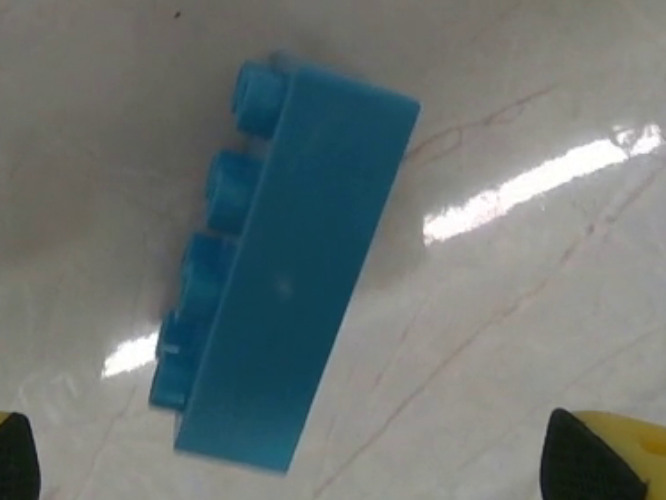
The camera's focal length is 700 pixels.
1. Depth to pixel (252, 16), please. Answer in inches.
~4.7 inches
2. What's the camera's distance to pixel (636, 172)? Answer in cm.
~14.5 centimeters
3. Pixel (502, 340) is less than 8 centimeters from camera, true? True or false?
false
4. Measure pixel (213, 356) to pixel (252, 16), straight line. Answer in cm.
~5.9 centimeters
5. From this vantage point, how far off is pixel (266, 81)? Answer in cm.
~9.5 centimeters
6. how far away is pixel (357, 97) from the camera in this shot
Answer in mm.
~97 millimeters
